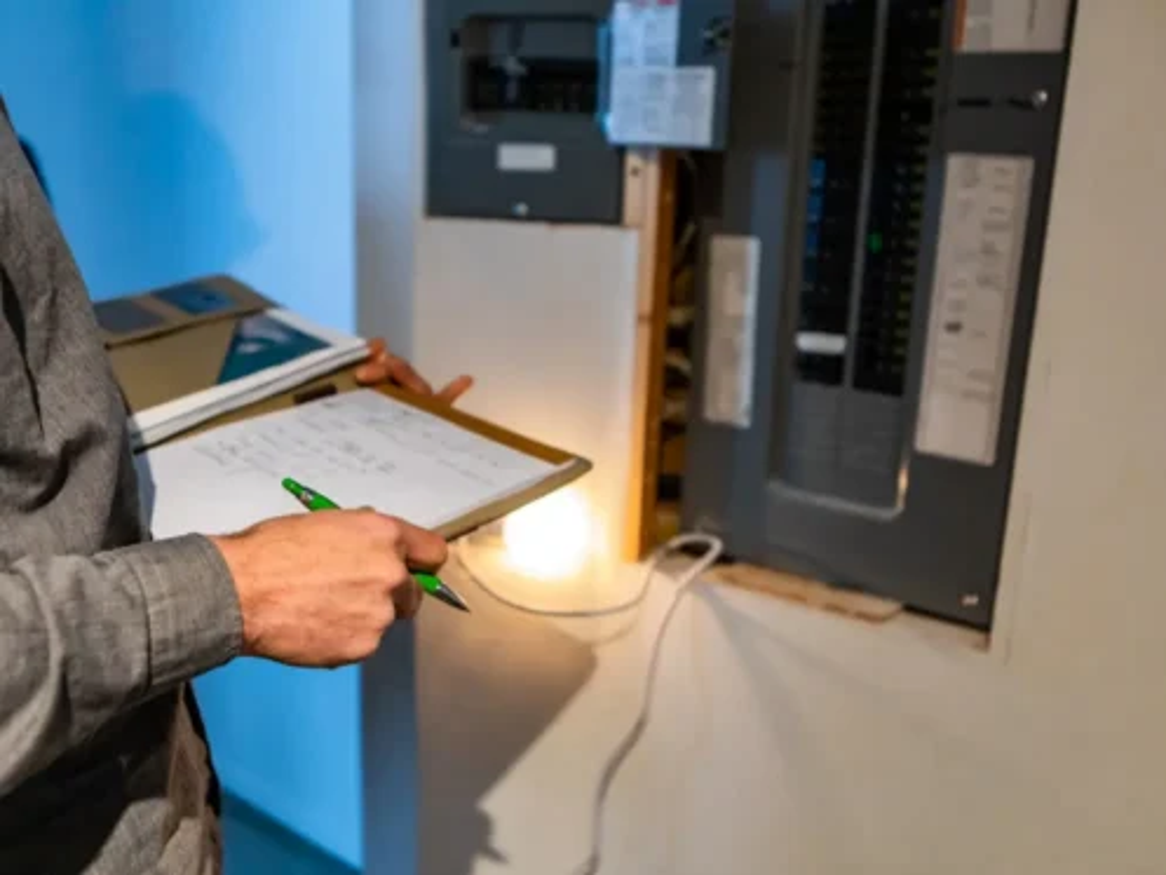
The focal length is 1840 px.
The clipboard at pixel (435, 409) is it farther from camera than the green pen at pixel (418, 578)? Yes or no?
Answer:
Yes
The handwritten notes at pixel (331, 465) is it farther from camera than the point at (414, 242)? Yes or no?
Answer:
No
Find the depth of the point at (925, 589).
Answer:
136.0 cm
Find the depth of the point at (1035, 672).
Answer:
129.3 cm
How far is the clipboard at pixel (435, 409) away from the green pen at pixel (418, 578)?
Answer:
28.0 cm
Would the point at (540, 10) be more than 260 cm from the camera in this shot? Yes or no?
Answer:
No
